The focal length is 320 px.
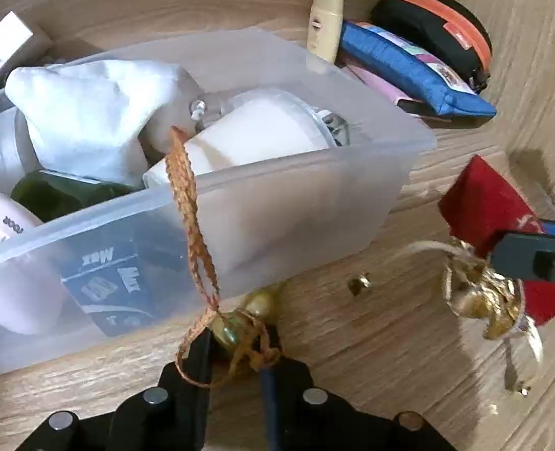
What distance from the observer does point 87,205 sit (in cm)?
11.2

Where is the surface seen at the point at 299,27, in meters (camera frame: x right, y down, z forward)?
(0.035, -0.242, 0.331)

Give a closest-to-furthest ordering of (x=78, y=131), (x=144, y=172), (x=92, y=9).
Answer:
(x=78, y=131)
(x=144, y=172)
(x=92, y=9)

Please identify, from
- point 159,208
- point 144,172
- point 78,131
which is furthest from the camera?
point 144,172

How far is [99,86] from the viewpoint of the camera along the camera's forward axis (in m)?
0.097

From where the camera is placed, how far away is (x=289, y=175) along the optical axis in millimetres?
91

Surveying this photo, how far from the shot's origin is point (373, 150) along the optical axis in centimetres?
10.2

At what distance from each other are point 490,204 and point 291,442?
0.355ft

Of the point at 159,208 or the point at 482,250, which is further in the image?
the point at 482,250

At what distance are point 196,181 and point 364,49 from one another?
303mm

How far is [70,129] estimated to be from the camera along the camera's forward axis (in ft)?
0.313

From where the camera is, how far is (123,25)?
0.777ft

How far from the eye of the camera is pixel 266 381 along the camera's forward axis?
8.5 centimetres

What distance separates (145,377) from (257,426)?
1.97 inches

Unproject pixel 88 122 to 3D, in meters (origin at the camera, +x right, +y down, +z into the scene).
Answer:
(-0.068, -0.040, 0.097)

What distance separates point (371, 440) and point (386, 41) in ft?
1.108

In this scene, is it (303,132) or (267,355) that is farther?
(303,132)

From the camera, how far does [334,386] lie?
11.7 cm

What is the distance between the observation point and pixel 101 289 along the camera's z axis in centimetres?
8.9

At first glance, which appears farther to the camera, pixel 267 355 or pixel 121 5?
pixel 121 5

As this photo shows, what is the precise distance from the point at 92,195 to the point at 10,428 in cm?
11.4

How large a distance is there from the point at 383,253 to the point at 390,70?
0.210 m

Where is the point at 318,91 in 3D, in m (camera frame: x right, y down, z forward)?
(0.025, -0.078, 0.171)
